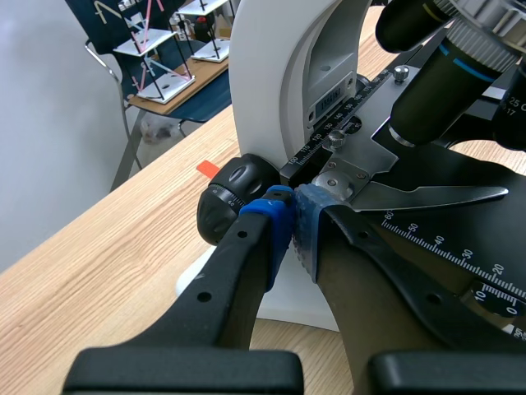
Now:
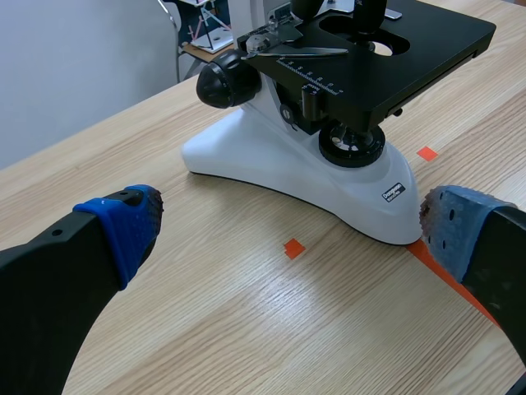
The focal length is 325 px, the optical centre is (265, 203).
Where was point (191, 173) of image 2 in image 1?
hidden
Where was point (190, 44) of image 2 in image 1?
[136, 96]
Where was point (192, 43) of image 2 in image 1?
[139, 94]
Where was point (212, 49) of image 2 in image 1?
[163, 99]
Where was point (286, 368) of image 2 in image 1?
out of view
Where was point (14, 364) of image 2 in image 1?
on the gripper
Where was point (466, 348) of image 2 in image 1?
out of view
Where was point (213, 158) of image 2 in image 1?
hidden
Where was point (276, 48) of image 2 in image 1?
[367, 193]
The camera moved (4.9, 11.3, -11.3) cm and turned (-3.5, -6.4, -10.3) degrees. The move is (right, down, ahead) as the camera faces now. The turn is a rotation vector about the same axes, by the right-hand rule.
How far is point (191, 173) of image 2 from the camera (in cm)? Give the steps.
Match in image 1: hidden, so can't triangulate
Estimated depth ≈ 43.7 cm
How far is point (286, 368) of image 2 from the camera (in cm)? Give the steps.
Match in image 1: out of view, so can't triangulate
Estimated depth ≈ 28.0 cm
